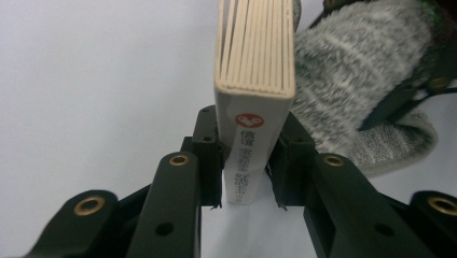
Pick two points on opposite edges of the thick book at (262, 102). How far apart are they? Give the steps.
Physical span ≈ 2.0 cm
Edges: (216, 102), (292, 102)
Span in the image = 292 − 216 = 76 px
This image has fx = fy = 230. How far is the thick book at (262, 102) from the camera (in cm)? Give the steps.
Depth = focal length × physical span ÷ span in the image = 230 × 2.0 ÷ 76 = 6.1 cm
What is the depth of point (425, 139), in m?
0.167
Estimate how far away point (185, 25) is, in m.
0.242
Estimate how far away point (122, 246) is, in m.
0.062
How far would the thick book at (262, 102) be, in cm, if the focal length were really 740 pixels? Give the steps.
Depth = focal length × physical span ÷ span in the image = 740 × 2.0 ÷ 76 = 19.5 cm
